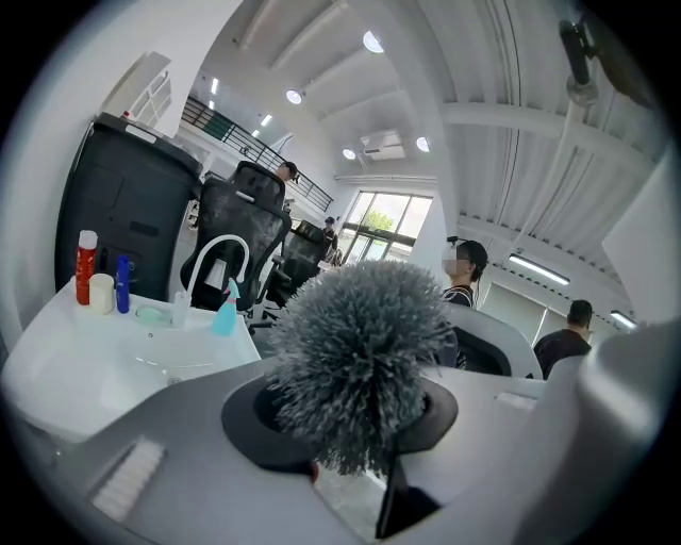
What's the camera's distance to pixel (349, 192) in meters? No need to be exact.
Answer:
5.9 m
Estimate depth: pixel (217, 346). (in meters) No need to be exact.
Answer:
0.4 m
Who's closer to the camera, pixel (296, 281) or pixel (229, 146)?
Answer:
pixel (296, 281)
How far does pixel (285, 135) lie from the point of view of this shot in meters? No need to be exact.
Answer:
4.2 m
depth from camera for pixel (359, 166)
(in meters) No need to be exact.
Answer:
5.4 m
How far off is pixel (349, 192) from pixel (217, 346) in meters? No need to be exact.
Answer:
6.5 m
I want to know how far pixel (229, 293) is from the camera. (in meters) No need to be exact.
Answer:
0.5 m
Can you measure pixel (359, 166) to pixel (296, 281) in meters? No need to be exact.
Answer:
5.7 m
